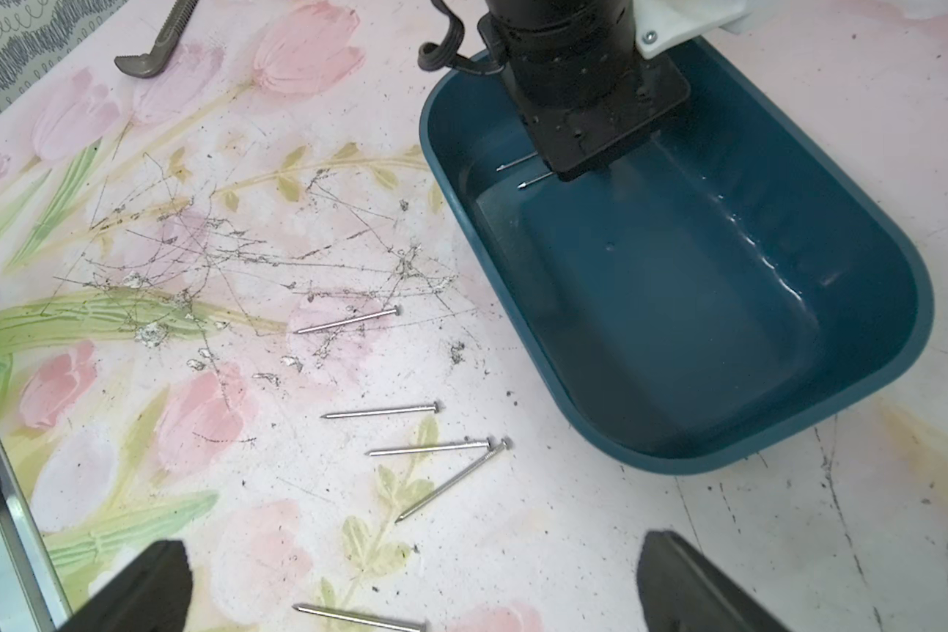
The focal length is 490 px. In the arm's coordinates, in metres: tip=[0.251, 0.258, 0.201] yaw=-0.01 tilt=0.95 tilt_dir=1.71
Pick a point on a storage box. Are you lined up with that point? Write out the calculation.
Storage box: pixel (663, 324)
Spot straight below the gripper: (480, 556)
Error right in the image ≈ 0.112 m
Error up in the image ≈ 0.113 m
Image right, in the arm's axes = (cos(yaw), sin(yaw)) = (cos(-0.01), sin(-0.01)) = (1.000, -0.010)
Image up, in the arm's axes = (-sin(yaw), cos(yaw)) = (0.010, 1.000)
Move = error right × image right + error up × image up = 0.112 × (1.000, -0.010) + 0.113 × (0.010, 1.000) = (0.113, 0.112) m
New position = tip + move = (0.251, 0.258) + (0.113, 0.112) = (0.364, 0.370) m
Length of the move = √(0.113² + 0.112²) = 0.159 m
Lined up (within 0.02 m)? 0.159 ≥ 0.02, so no
